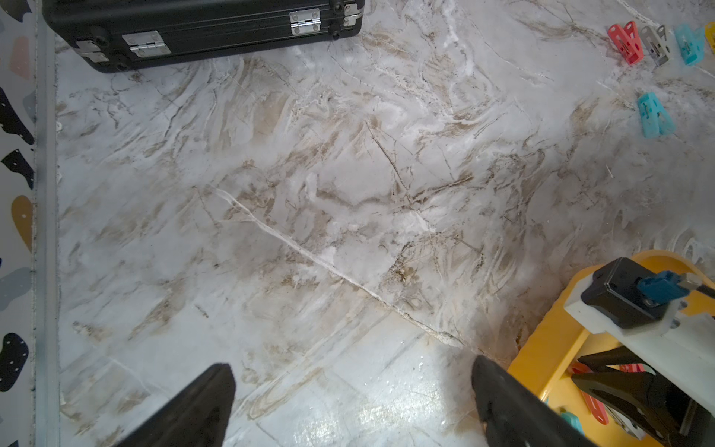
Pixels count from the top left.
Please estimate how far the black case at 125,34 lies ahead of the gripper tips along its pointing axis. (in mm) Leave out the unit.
224
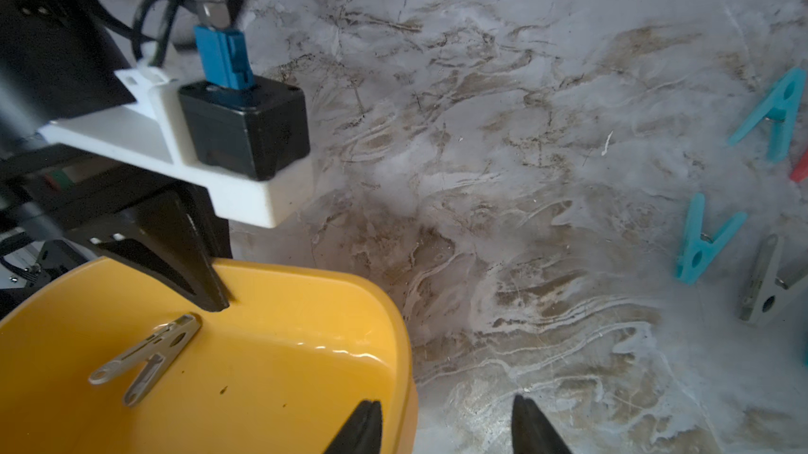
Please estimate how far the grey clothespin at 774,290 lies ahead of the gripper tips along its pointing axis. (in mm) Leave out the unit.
101
